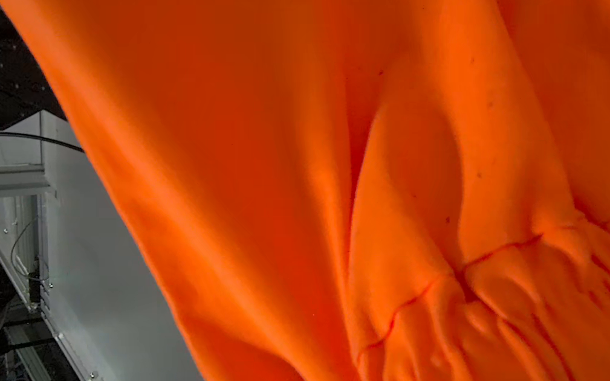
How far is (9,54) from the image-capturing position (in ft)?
1.055

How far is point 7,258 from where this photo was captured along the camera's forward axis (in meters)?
0.838

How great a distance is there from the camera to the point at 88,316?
2.154ft

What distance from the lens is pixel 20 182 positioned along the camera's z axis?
0.711m

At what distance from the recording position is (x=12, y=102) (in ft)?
1.112

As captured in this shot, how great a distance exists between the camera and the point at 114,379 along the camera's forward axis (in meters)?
0.613
